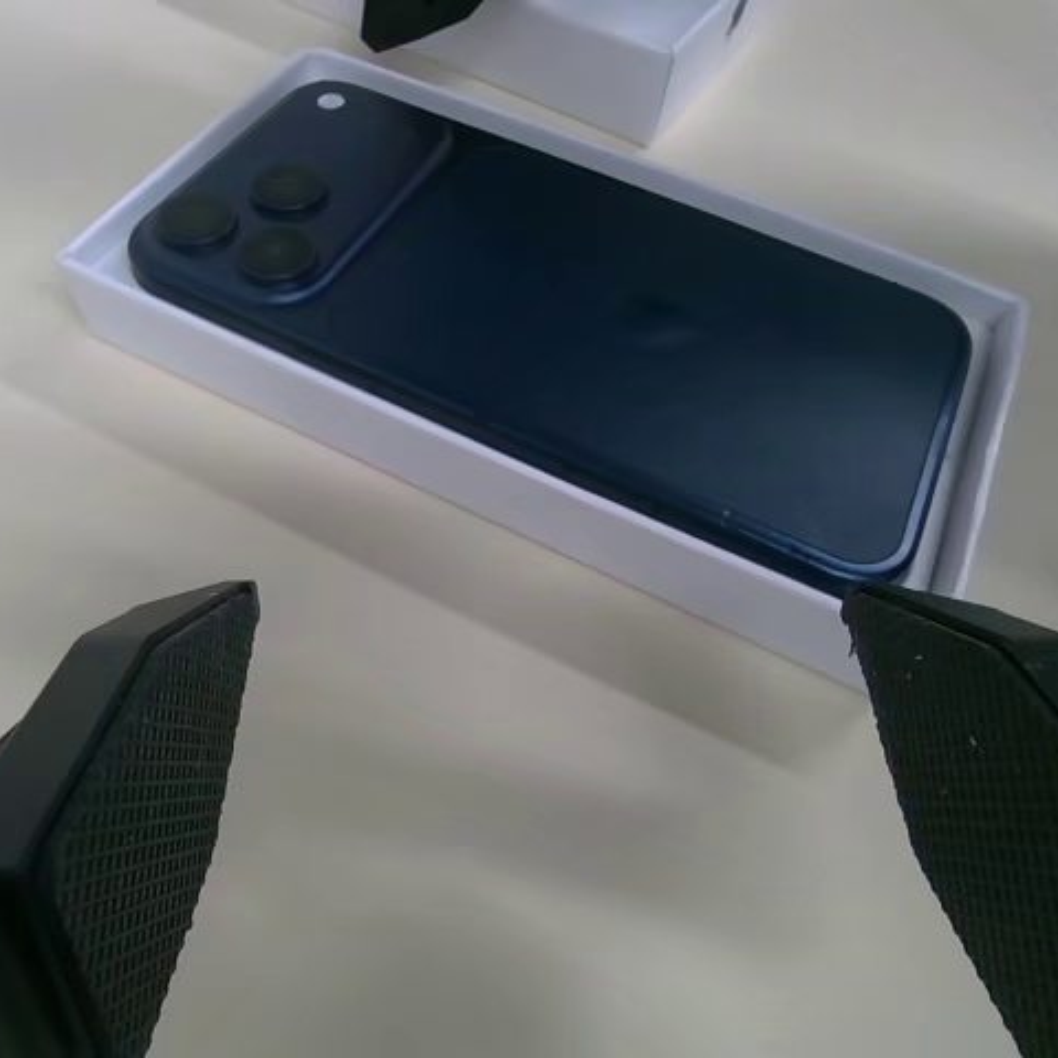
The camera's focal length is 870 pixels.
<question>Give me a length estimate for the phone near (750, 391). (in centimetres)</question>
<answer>14.7 cm</answer>
